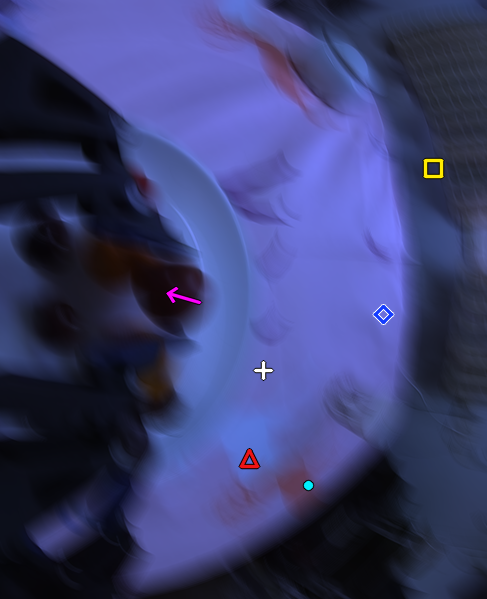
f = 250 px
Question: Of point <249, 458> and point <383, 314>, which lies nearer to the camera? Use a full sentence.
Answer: Comparing how far point <249, 458> and point <383, 314> are from the camera, the nearer is point <249, 458>.

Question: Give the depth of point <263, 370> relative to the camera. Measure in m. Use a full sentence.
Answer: The distance from the camera to point <263, 370> comes out to 0.241 meters.

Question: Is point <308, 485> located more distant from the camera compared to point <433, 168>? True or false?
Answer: false

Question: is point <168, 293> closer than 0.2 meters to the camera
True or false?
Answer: true

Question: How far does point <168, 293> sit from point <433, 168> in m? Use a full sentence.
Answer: From point <433, 168> to point <168, 293> it is 1.021 meters.

